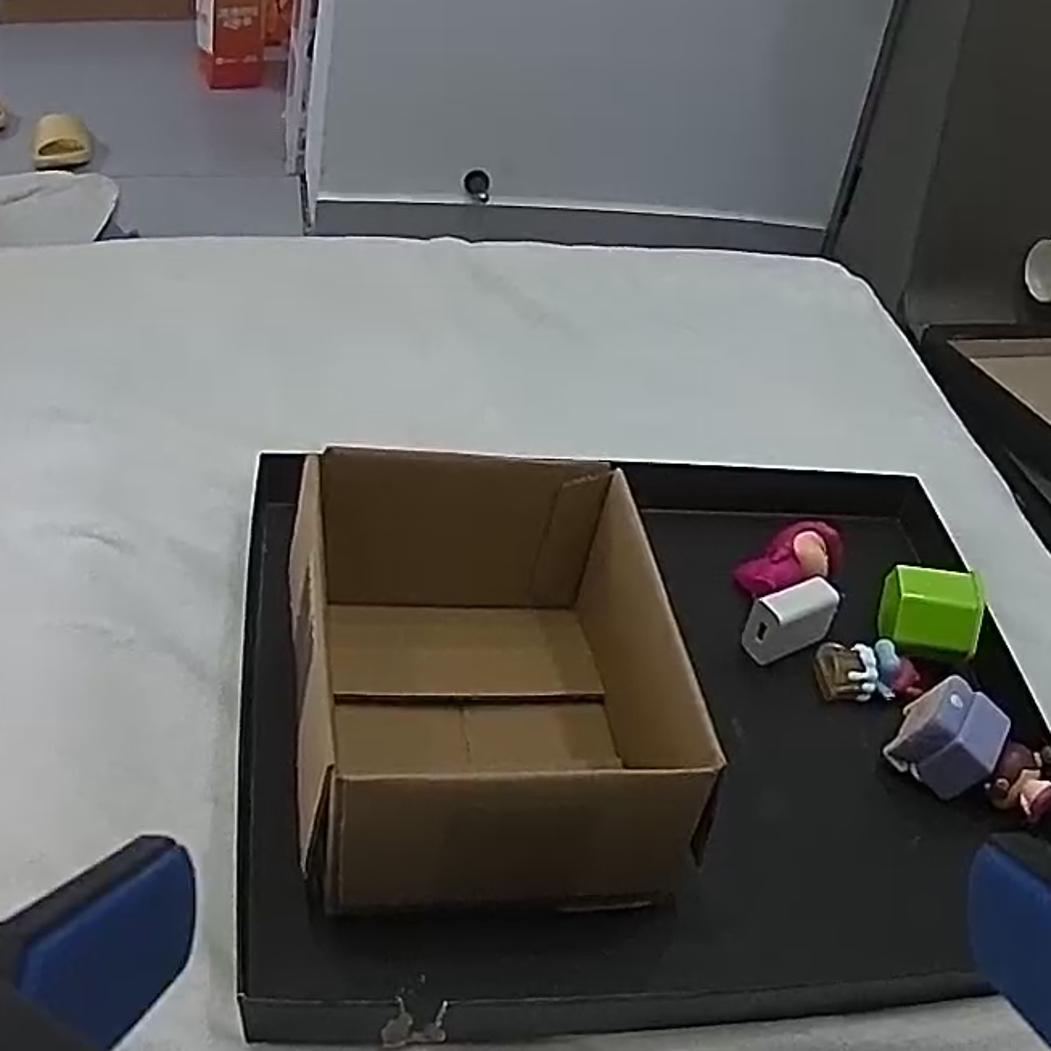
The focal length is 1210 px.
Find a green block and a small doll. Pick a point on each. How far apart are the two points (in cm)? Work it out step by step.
Green block: pixel (931, 607), depth ≈ 58.4 cm
Small doll: pixel (1027, 779), depth ≈ 53.2 cm
Gap across the image ≈ 8.7 cm
Depth gap = 58.4 − 53.2 = 5.2 cm
Total distance = √(gap across the image² + depth gap²) = √(8.7² + 5.2²) = 10.1 cm
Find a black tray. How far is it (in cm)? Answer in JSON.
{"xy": [826, 937], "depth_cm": 47.3}
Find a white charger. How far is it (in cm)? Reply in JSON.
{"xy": [789, 618], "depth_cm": 57.2}
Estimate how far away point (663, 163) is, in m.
1.775
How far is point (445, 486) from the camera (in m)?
0.518
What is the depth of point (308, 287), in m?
0.796
